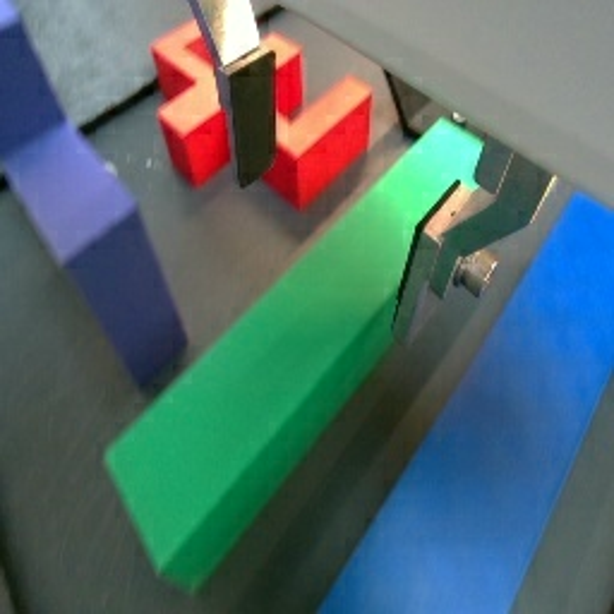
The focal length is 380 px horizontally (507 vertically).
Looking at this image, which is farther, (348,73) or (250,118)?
(348,73)

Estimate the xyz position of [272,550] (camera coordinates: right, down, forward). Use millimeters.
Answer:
(-11, 69, 143)

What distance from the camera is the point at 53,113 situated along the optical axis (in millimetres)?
161

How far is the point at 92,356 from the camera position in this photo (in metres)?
0.19

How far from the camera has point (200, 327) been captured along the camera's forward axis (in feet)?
0.63

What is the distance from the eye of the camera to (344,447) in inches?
6.32

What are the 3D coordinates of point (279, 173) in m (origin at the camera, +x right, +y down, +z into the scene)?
(-0.012, -0.061, 0.225)

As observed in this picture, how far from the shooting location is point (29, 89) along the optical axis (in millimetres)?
151

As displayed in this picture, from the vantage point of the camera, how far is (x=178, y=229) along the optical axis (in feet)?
0.75

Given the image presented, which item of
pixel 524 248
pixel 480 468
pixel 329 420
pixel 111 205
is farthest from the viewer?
pixel 524 248

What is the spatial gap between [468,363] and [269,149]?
11.6 centimetres

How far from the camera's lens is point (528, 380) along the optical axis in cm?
13.0

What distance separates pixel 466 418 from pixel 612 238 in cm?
9.8

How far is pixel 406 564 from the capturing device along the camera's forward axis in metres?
0.11

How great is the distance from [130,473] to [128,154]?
0.20 meters

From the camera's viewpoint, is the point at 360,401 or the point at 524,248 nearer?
the point at 360,401

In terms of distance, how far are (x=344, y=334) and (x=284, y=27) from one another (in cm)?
28.4

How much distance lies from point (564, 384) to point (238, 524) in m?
0.12

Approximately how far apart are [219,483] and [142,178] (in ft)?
0.62

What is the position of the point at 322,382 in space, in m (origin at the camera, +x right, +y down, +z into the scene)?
(0.008, 0.020, 0.139)

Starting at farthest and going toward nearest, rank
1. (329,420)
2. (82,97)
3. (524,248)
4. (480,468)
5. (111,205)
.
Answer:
(82,97)
(524,248)
(329,420)
(111,205)
(480,468)

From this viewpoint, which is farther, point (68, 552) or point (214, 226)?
point (214, 226)

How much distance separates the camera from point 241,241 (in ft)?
0.72
